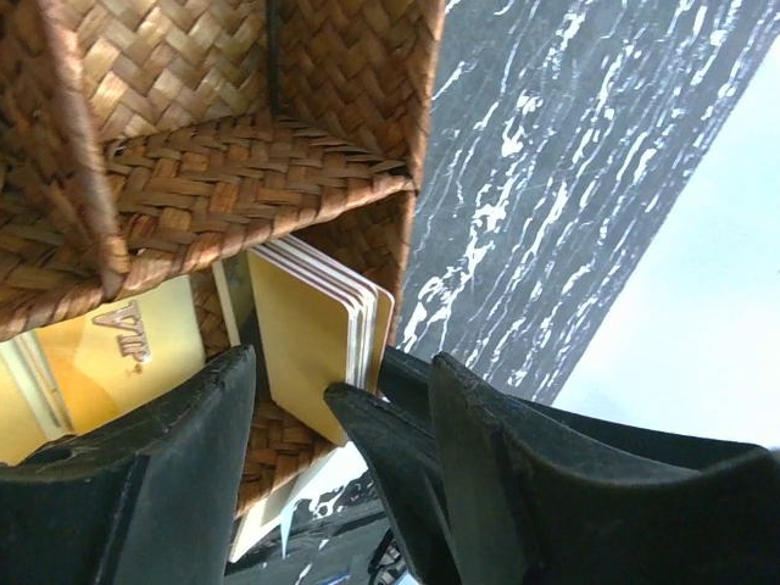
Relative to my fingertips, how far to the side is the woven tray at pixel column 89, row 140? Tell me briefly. 4.7 cm to the left, more or less.
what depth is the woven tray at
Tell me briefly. About 9.9 cm from the camera.
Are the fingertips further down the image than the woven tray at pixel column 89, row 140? Yes.
